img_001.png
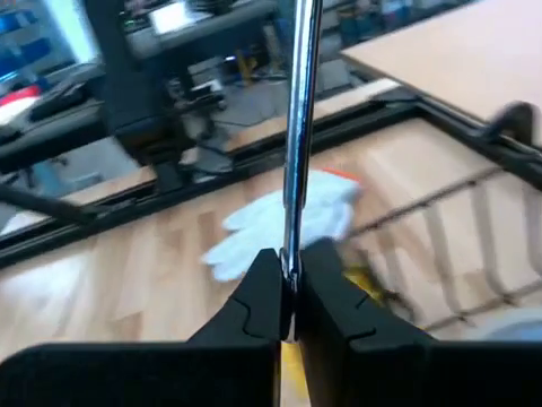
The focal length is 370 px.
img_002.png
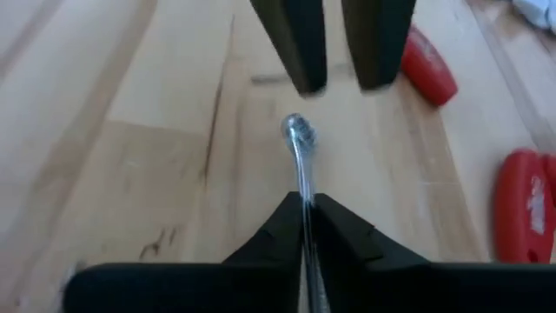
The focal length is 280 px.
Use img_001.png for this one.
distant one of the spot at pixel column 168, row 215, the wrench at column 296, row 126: the spot at pixel column 168, row 215
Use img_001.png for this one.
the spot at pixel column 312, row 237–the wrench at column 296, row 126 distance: 0.287m
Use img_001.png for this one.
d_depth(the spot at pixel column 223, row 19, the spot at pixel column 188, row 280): 0.381m
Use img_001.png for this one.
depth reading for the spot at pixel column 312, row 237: 0.363m
